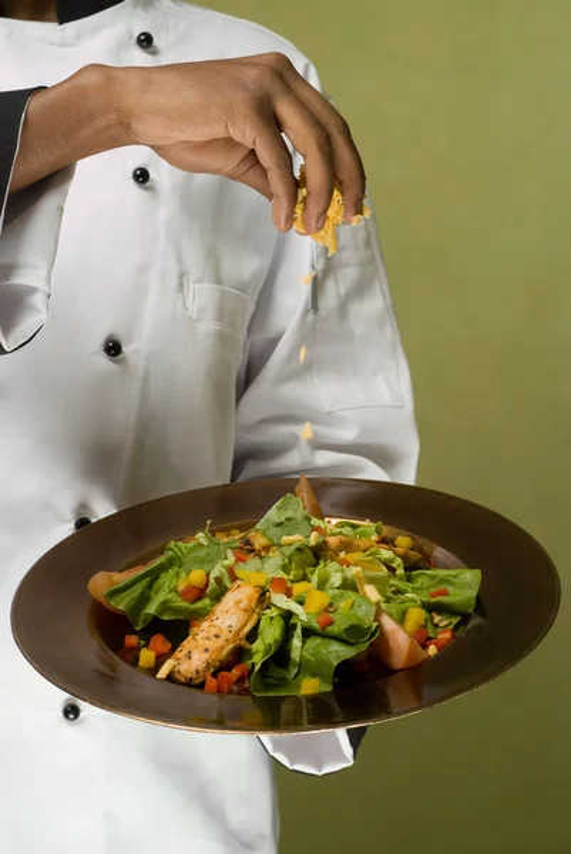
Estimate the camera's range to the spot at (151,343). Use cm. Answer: 118.0 centimetres
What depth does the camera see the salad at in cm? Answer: 98.7 centimetres
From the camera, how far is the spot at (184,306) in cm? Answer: 119.3 centimetres
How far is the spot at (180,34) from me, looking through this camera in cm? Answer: 122.6 centimetres
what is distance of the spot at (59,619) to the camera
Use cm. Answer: 98.1 centimetres
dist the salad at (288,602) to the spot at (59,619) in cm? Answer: 13.0 centimetres
